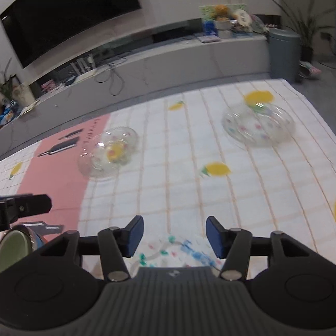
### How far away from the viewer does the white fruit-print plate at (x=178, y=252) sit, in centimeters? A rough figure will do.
Approximately 24 cm.

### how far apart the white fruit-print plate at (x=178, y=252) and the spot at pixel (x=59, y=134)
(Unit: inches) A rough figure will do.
That's roughly 21 in.

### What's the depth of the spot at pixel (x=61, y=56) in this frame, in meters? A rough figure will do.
1.34 m, roughly.

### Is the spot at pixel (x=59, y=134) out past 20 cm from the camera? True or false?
true

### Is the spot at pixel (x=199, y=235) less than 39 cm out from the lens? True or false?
true

